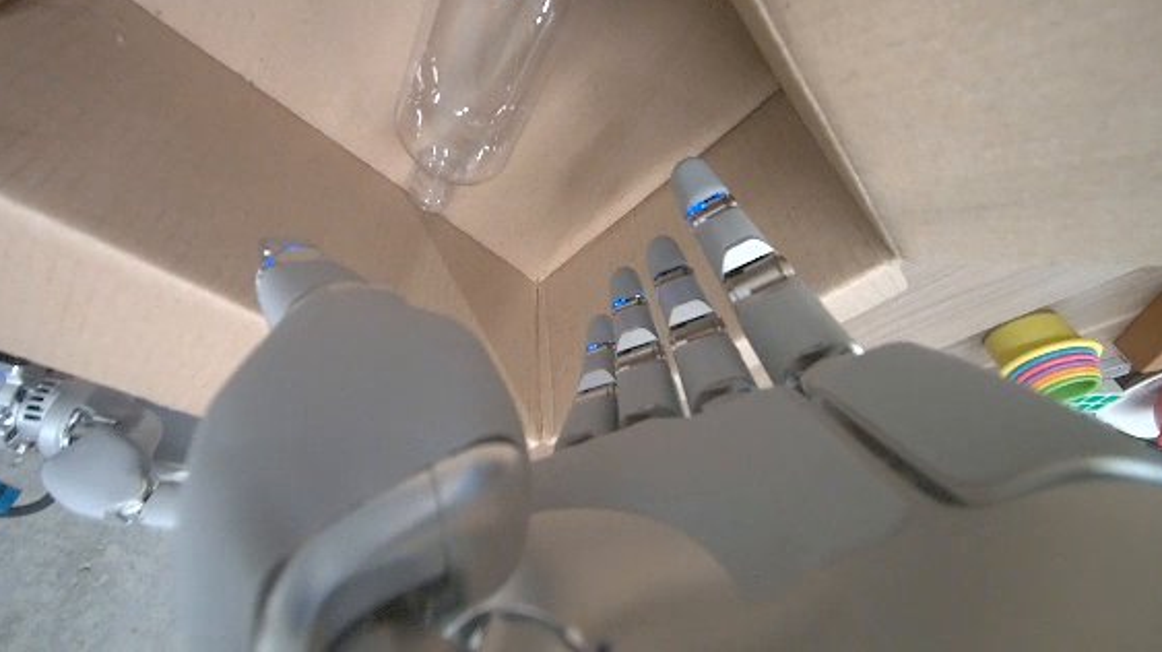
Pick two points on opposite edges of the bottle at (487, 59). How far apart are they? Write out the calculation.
Physical size ≈ 6.2 cm
Edges: (429, 37), (541, 80)
Apparent size = √((541 - 429)² + (80 - 37)²) = 120 px
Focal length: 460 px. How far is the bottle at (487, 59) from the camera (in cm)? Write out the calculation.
Distance = focal length · physical size / apparent size = 460 · 6.2 / 120 = 23.8 cm
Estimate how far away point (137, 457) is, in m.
0.29
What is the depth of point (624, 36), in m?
0.24
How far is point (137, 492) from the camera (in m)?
0.29
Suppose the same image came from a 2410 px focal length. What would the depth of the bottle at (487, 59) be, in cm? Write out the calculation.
Distance = focal length · physical size / apparent size = 2410 · 6.2 / 120 = 124.5 cm
